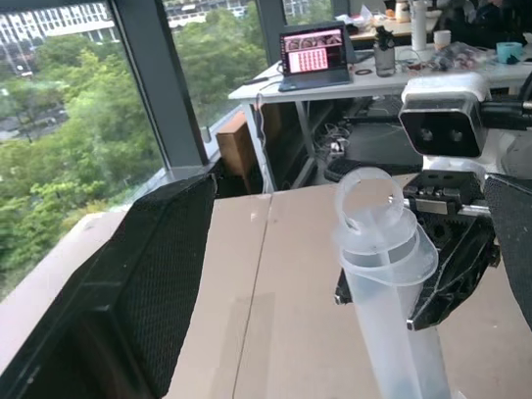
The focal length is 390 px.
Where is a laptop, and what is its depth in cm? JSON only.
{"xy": [314, 63], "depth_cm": 159.0}
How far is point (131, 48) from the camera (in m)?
1.17
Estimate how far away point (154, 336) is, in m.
0.07
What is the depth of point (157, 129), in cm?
123.8
